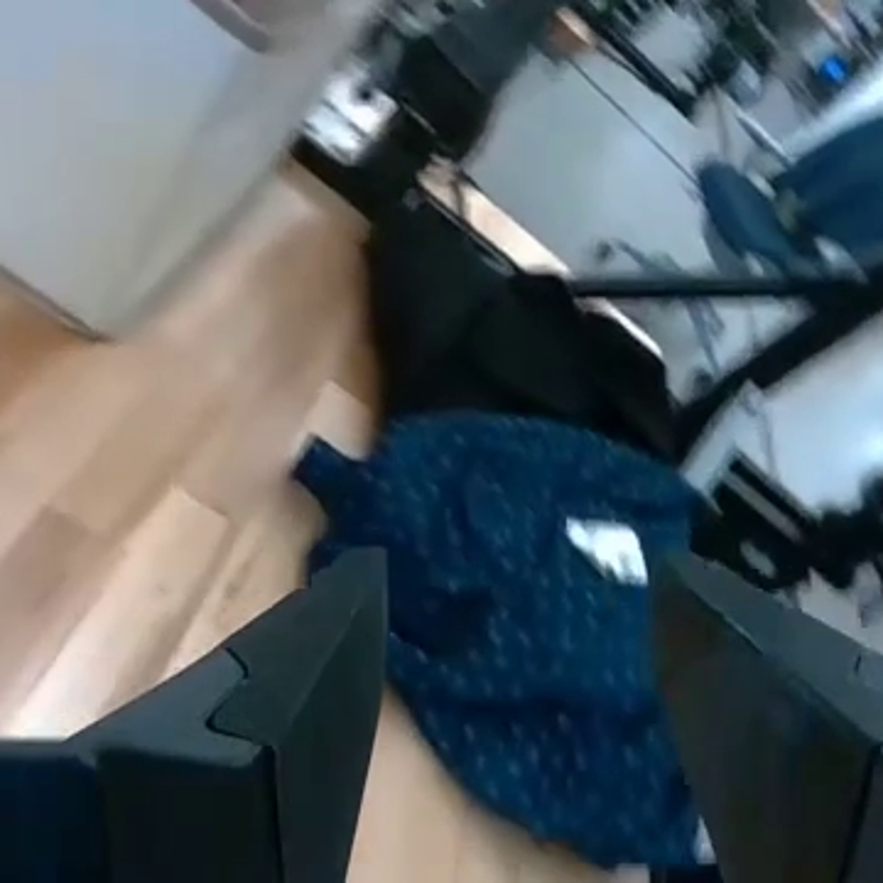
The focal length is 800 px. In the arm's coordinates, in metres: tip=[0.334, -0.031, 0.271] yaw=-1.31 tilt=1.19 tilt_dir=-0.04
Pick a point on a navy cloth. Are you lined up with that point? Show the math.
Navy cloth: pixel (516, 629)
Spot straight below the gripper: below the image
Gap right in the image ≈ 0.195 m
Gap up in the image ≈ 0.164 m
Image right, in the arm's axes = (cos(yaw), sin(yaw)) = (cos(-1.31), sin(-1.31)) = (0.258, -0.966)
Image up, in the arm's axes = (-sin(yaw), cos(yaw)) = (0.966, 0.258)
Move = gap right × image right + gap up × image up = 0.195 × (0.258, -0.966) + 0.164 × (0.966, 0.258) = (0.209, -0.146) m
Target = tip + move = (0.334, -0.031) + (0.209, -0.146) = (0.543, -0.177) m
Length of the move = √(0.209² + (-0.146)²) = 0.255 m
Lined up (within 0.02 m)? 0.255 ≥ 0.02, so no
